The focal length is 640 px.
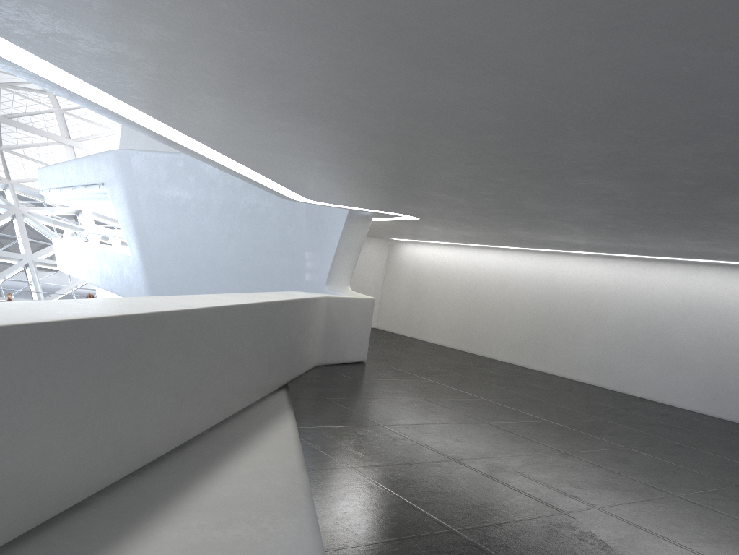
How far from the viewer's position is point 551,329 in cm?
2042

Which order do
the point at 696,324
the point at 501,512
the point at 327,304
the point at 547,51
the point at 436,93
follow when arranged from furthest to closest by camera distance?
1. the point at 696,324
2. the point at 327,304
3. the point at 501,512
4. the point at 436,93
5. the point at 547,51

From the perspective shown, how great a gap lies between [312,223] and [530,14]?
16.9 metres

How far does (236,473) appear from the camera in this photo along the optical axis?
7301 millimetres

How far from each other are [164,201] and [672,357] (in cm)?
1788

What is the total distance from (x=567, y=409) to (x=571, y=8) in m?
12.1

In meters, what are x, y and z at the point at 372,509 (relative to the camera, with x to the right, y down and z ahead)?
(0.03, 2.36, 6.52)

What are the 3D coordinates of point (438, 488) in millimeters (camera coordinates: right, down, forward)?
(808, 2467, 7505)

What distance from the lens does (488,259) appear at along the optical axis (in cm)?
2291

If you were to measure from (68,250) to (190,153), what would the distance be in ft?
96.0

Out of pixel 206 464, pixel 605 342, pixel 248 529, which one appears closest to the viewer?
pixel 248 529

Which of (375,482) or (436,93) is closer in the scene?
(436,93)

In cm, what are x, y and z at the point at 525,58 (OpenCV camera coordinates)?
(100, -141, 413)

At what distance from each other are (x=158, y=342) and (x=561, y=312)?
51.7 ft

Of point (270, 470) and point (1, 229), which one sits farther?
point (1, 229)

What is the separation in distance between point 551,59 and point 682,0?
104cm

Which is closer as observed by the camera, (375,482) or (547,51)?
(547,51)

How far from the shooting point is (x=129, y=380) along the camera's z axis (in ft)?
20.7

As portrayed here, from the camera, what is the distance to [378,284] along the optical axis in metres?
27.5

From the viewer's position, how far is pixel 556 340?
20.2 m

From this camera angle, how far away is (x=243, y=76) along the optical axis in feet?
17.2

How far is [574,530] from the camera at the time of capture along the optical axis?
6777mm

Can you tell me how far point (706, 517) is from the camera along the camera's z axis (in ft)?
25.8
